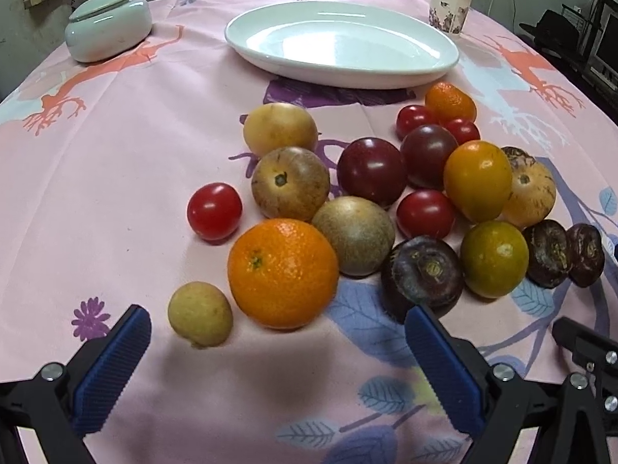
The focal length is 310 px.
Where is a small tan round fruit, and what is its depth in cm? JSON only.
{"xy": [200, 314], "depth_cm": 11.8}
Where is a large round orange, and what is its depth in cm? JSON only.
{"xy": [283, 273], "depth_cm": 11.2}
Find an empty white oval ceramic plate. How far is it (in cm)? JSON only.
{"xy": [379, 75], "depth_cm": 21.2}
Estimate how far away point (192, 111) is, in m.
0.242
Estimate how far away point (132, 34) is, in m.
0.349
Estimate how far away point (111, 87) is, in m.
0.284
